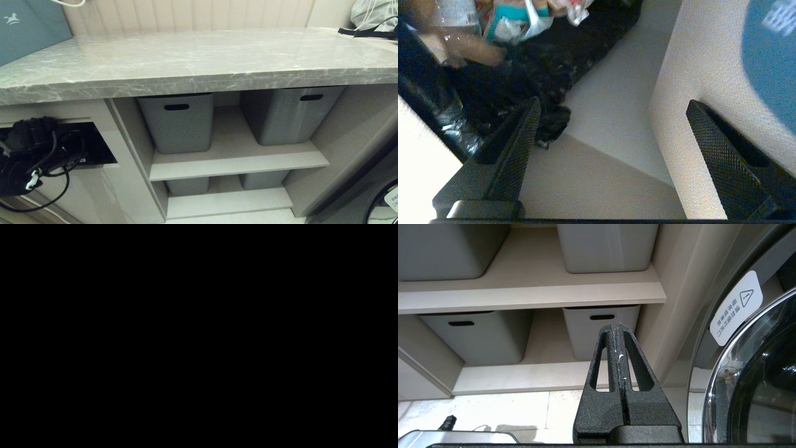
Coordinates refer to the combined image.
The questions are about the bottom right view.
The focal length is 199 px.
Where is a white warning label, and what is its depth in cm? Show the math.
Position in the image: (736, 306)
Edge pixels: (712, 336), (759, 282)
Size in pixels = sqrt((759 - 712)^2 + (336 - 282)^2) = 72 px
Actual size: about 8.4 cm
Depth = focal length * actual size / size in pixels = 199 * 8.4 / 72 = 23.2 cm
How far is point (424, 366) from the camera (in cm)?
60.6
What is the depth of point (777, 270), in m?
0.177
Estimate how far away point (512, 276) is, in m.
0.522
